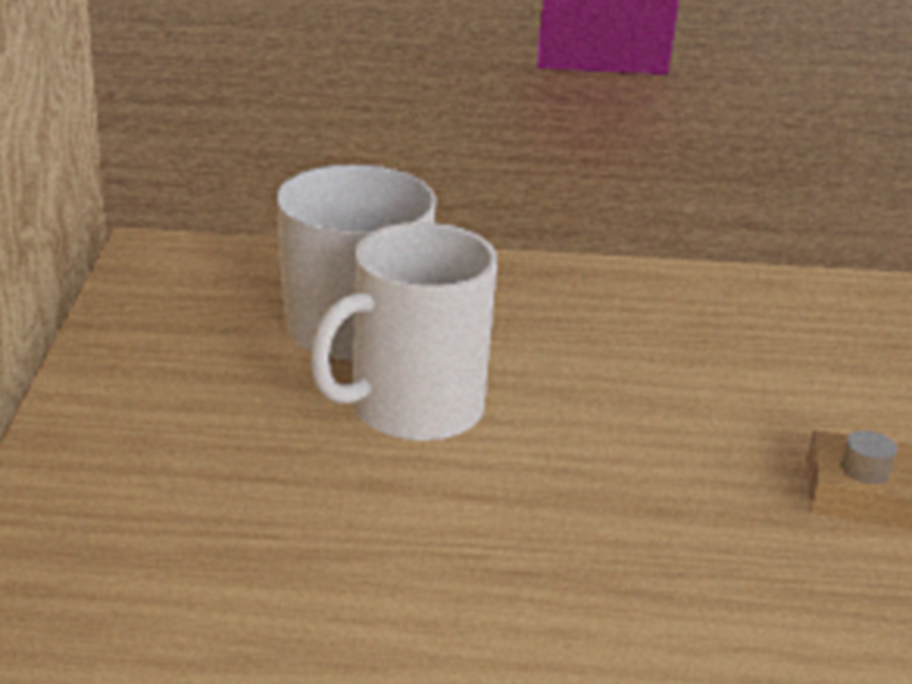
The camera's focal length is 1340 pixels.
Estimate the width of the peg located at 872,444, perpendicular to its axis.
2.5 cm

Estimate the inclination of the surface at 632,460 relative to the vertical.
90°

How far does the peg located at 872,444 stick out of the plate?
1.7 cm

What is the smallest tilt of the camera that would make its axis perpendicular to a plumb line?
31°

